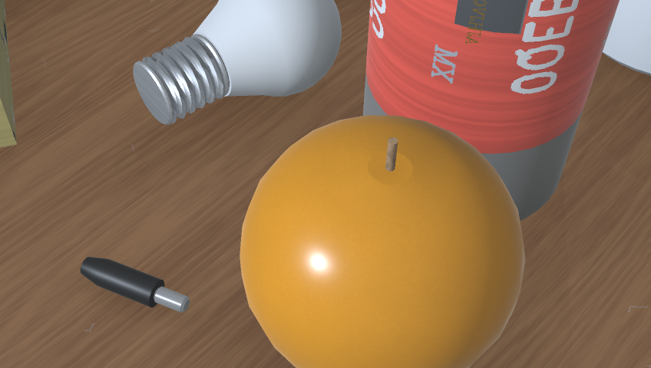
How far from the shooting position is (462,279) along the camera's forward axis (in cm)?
22.5

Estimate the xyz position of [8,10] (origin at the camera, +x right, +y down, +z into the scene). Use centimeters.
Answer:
(-13.8, -7.5, 38.8)

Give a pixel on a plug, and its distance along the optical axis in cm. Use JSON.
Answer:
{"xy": [132, 284], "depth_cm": 28.7}

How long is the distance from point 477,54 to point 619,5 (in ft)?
0.41

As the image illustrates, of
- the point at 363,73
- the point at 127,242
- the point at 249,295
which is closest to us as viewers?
the point at 249,295

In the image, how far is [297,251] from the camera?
0.748 ft

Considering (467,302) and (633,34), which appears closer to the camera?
(467,302)

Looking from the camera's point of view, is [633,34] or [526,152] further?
[633,34]

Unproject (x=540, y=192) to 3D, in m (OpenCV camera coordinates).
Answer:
(0.075, 0.003, 0.311)

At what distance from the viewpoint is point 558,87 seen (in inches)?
10.53

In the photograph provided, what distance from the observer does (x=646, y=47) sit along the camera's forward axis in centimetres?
35.3

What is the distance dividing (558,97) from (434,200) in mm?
69

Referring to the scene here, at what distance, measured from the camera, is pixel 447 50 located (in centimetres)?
25.7

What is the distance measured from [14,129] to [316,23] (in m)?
0.12

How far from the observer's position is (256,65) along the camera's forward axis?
323 millimetres

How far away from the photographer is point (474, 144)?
0.922 feet

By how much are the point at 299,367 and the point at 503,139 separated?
0.10 m

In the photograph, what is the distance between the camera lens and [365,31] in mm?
383
